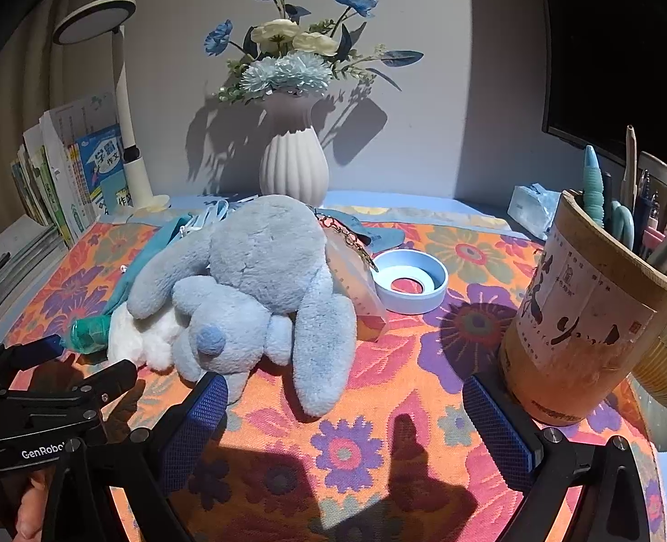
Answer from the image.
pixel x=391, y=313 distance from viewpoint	21.4 centimetres.
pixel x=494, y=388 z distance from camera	8.3 centimetres.
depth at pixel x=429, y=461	11.8 centimetres.
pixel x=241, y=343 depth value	14.1 centimetres.
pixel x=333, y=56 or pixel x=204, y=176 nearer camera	Pixel x=333, y=56.
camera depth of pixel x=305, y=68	24.9 centimetres.
